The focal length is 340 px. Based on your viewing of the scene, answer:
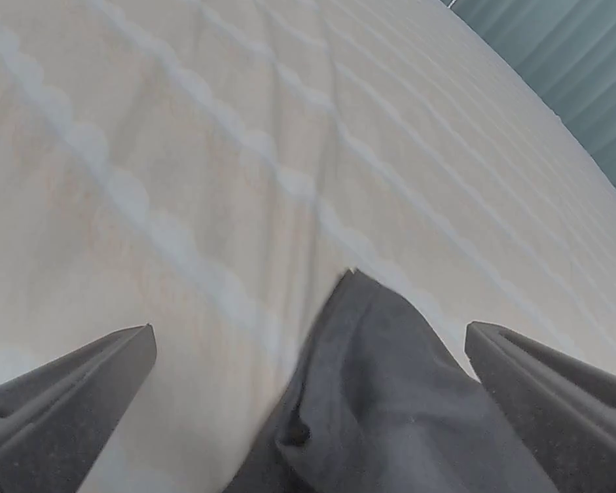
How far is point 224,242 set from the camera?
6.09 inches

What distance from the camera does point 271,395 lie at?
0.451 ft

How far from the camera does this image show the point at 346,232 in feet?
0.653

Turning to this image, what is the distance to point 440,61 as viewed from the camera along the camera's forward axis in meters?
0.468

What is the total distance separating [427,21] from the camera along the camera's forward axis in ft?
1.998

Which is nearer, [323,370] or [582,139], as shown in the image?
[323,370]

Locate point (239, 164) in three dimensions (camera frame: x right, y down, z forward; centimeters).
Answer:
(-3.7, -4.3, 17.7)

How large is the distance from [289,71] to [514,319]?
268mm

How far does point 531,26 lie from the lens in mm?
1036

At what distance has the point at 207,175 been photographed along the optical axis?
0.163m

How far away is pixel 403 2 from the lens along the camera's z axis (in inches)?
23.18

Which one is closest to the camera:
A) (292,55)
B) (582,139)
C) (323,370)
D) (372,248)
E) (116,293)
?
(116,293)

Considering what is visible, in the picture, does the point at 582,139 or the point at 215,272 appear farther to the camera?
the point at 582,139

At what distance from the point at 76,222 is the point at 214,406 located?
8.8 cm

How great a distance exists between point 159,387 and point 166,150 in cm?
10.7

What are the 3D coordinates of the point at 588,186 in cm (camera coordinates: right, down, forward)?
(67.6, -10.9, 66.5)

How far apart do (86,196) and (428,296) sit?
7.74 inches

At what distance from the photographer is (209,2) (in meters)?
0.230

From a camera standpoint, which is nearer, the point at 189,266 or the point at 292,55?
the point at 189,266

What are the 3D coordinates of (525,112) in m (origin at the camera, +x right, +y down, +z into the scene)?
(0.504, -0.283, 0.649)

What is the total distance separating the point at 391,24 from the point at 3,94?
51.0 cm

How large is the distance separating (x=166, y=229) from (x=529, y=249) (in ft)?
1.124

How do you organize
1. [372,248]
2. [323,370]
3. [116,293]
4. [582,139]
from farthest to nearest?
[582,139], [372,248], [323,370], [116,293]
